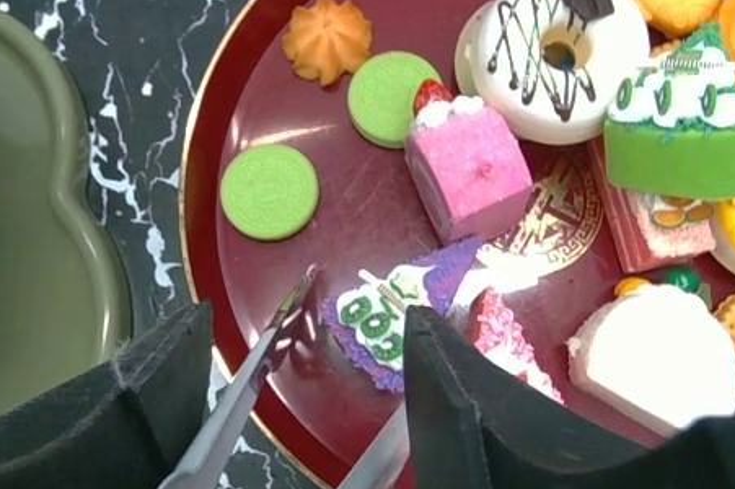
If I poke the green cake on its left side, will it slide toward the centre of the photo?
Answer: No.
Would shifting the gripper to the left, as the camera sees it, shrink its sideways misalignment with the green cake?
Answer: No.
